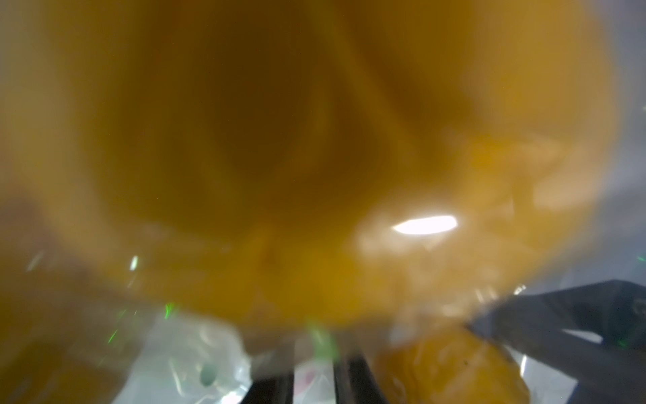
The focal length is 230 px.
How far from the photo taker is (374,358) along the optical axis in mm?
77

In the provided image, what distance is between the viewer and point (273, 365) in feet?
0.22

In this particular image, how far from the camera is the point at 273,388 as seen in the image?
6.1 cm

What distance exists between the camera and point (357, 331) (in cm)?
9.1
